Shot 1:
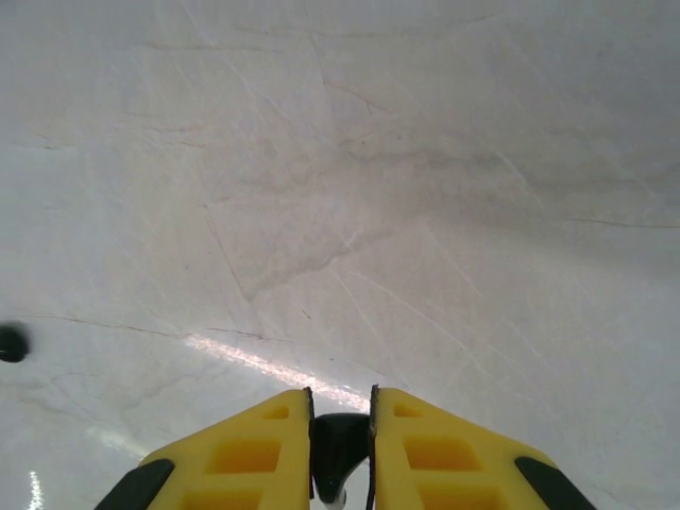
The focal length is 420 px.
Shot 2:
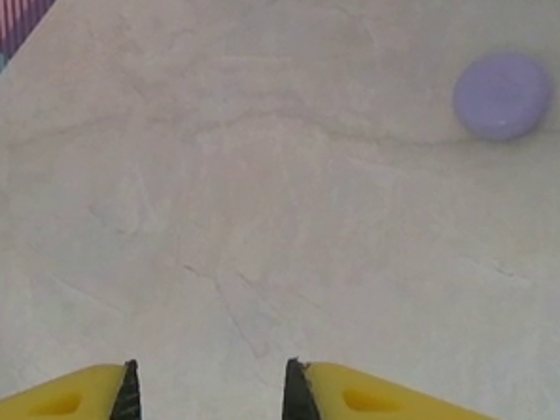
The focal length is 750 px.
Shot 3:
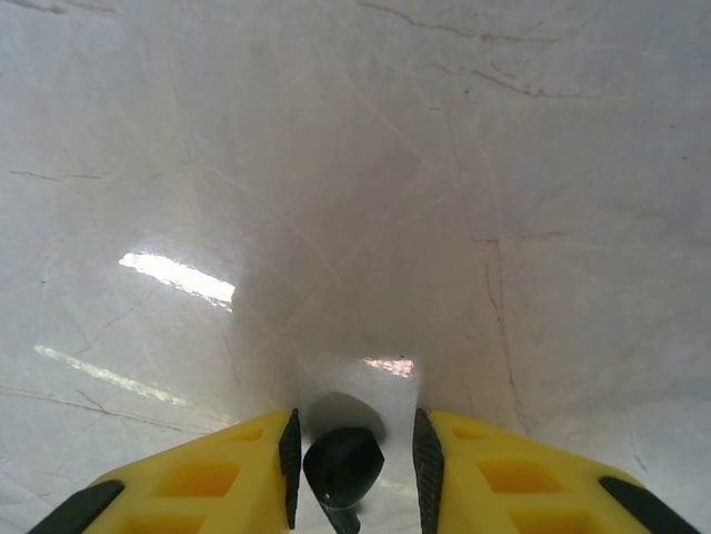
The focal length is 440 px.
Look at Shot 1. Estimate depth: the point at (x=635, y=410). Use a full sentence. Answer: Measured from the camera, the point at (x=635, y=410) is 139 mm away.
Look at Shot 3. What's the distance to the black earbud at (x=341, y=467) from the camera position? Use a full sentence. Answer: The black earbud at (x=341, y=467) lies at roughly 86 mm from the camera.
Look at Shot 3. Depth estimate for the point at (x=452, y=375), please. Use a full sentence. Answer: The point at (x=452, y=375) is at a depth of 86 mm.
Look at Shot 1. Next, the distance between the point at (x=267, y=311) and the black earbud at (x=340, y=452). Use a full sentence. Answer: The distance of the point at (x=267, y=311) from the black earbud at (x=340, y=452) is about 88 mm.
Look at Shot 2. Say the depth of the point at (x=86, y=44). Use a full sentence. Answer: The image puts the point at (x=86, y=44) at a depth of 639 mm.
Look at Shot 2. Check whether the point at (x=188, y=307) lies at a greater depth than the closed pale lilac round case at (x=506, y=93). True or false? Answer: True.
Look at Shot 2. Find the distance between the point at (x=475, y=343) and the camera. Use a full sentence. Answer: The distance from the camera to the point at (x=475, y=343) is 379 mm.
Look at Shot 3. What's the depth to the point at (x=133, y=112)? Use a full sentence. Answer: From where the picture was taken, the point at (x=133, y=112) is about 71 mm away.
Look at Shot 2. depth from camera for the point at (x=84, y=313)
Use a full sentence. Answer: The distance from the camera to the point at (x=84, y=313) comes out to 511 mm.
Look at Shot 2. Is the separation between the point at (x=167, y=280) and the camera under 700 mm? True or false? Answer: True.
